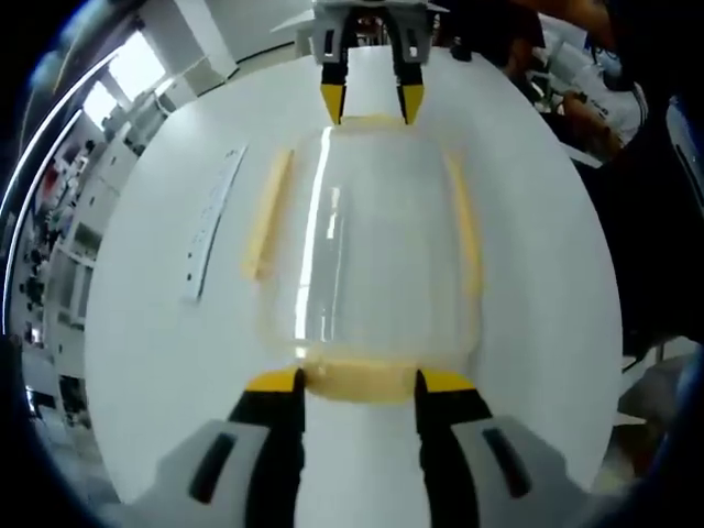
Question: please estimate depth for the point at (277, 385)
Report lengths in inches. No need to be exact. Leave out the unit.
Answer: 3

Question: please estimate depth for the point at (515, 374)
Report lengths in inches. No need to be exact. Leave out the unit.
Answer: 7

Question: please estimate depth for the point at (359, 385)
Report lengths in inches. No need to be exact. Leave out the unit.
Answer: 4

